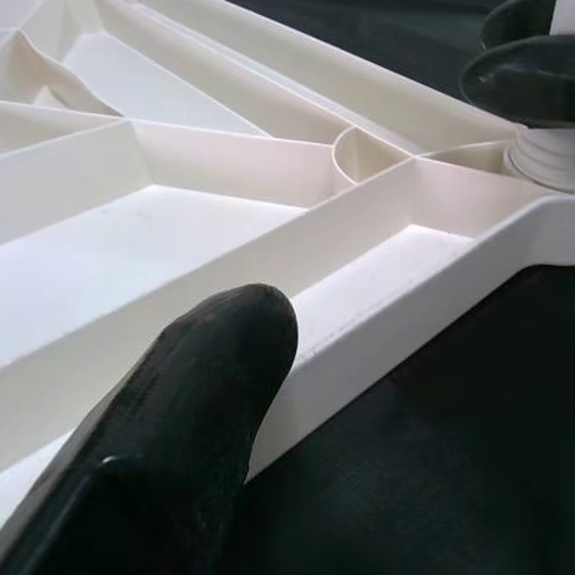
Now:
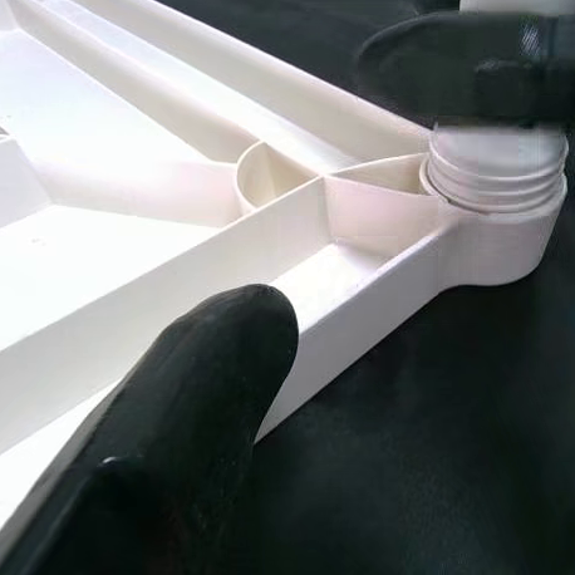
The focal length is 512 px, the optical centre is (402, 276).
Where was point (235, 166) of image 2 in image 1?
[332, 146]
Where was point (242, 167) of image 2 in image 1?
[339, 147]
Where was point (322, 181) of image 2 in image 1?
[413, 162]
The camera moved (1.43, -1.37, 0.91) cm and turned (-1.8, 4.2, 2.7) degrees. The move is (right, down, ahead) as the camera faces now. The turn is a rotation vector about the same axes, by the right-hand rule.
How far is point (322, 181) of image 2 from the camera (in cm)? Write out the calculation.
Same point in image 1: (413, 162)
Lens distortion: small
Without the rotation = (413, 162) rotated by (1.8, -4.2, -2.7) degrees = (370, 145)
Shift in x = 370 - 322 = 48 px
Pixels from centre = 370 - 402 = -32 px
Depth = (focal length * move right - pixels from centre * move ahead) / shift = (512 * 1.43 - (-32) * 0.91) / 48 = (732.16 - (-29.12)) / 48 = 761.28 / 48 = 15.9 cm
